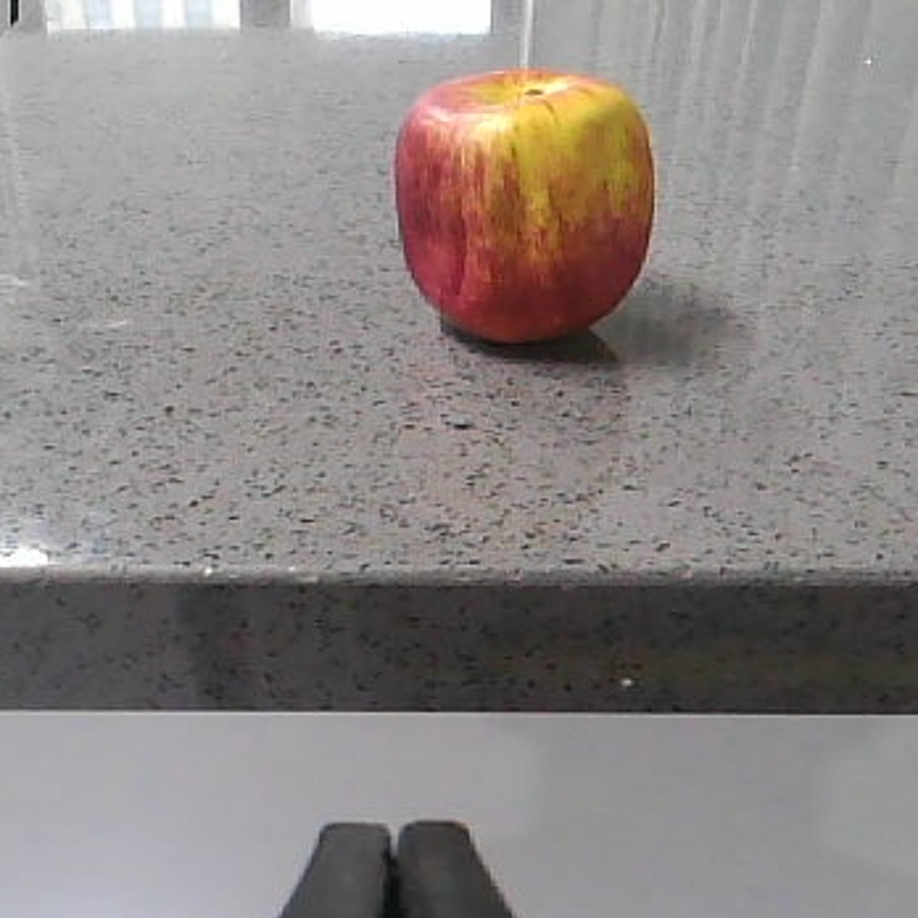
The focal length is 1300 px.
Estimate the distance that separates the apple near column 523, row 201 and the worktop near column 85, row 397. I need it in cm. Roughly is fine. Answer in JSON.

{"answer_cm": 13}

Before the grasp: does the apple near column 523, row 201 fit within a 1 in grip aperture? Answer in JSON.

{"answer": false}

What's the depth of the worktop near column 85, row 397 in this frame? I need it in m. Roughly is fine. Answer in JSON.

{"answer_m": 0.35}

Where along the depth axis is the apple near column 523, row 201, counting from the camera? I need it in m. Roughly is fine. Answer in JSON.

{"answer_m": 0.34}

